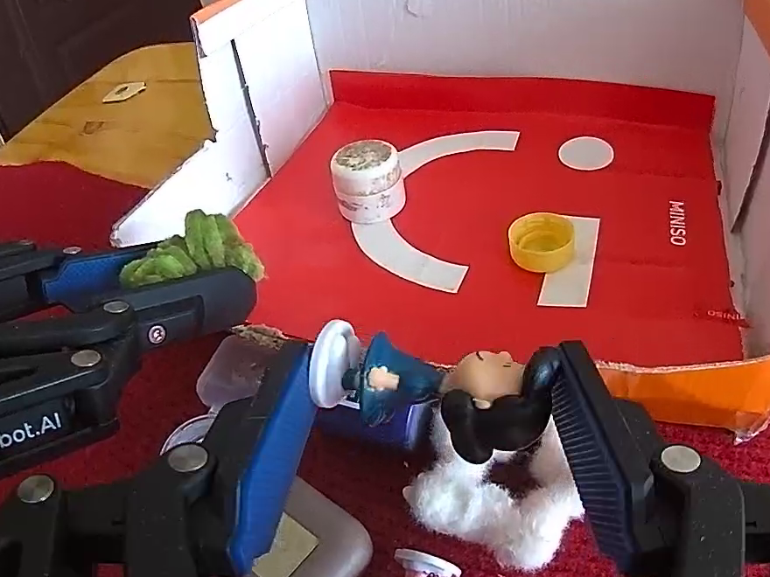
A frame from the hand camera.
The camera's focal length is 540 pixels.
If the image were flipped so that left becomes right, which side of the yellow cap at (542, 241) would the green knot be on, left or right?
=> Right
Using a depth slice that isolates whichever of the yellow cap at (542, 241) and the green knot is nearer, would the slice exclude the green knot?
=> No
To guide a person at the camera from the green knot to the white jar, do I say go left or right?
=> Right
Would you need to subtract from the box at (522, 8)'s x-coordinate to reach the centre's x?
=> Yes
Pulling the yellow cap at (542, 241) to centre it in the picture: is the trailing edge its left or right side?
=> Right
